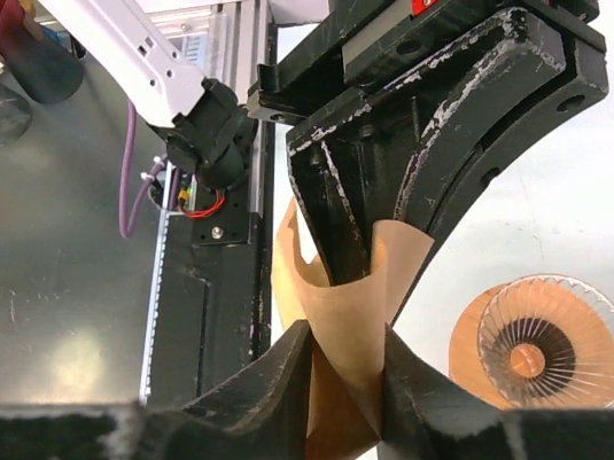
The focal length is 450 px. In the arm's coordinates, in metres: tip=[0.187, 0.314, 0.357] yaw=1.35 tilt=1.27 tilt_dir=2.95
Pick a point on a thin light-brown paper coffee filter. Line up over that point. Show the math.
Thin light-brown paper coffee filter: pixel (347, 316)
Going straight down, the gripper lands at: (377, 416)
Offset right in the image: about 0.006 m, ignoring height (the point only appears left of the landing spot because of the viewpoint)
Offset up in the image: about -0.005 m, ignoring height (the point only appears above the landing spot because of the viewpoint)
Image right, in the arm's axes = (cos(yaw), sin(yaw)) = (cos(1.35), sin(1.35)) = (0.219, 0.976)
Image up, in the arm's axes = (-sin(yaw), cos(yaw)) = (-0.976, 0.219)
Move = offset right * image right + offset up * image up = 0.006 * (0.219, 0.976) + (-0.005) * (-0.976, 0.219) = (0.006, 0.005) m
Goal = tip + move = (0.187, 0.314) + (0.006, 0.005) = (0.193, 0.319) m
Distance to move = sqrt(0.006^2 + 0.005^2) = 0.008 m
Lined up already (within 0.02 m)? 0.008 < 0.02, so yes
